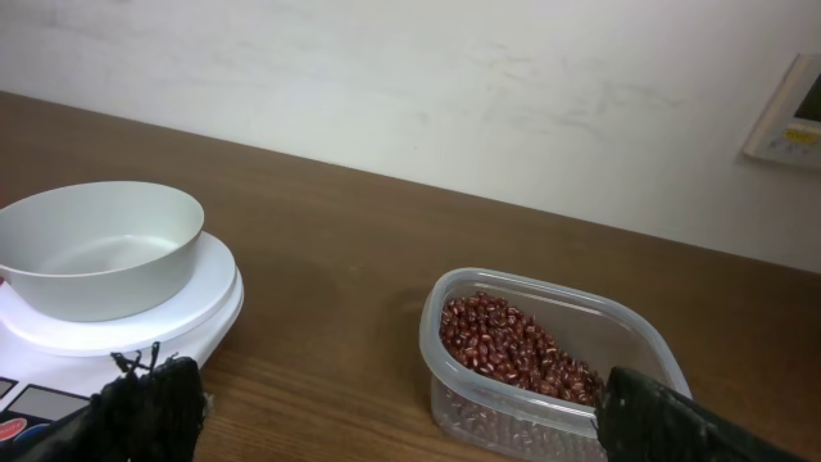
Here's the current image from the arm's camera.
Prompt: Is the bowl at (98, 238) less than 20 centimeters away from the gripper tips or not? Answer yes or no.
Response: no

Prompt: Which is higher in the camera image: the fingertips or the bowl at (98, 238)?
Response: The bowl at (98, 238) is higher in the camera image.

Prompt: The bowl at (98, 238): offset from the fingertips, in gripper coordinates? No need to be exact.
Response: The fingertips will meet the bowl at (98, 238) after a gripper-frame move of 24 centimeters to the left, 7 centimeters down and 21 centimeters forward.

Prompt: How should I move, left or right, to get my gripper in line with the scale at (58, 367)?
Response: Left, no doubt.

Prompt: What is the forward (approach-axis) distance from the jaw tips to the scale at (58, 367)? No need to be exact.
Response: 12 centimeters from the fingertips.

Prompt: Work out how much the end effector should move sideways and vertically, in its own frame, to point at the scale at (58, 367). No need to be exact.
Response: It's 21 centimeters to the left and 10 centimeters down.

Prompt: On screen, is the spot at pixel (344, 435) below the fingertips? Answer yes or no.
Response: Yes.

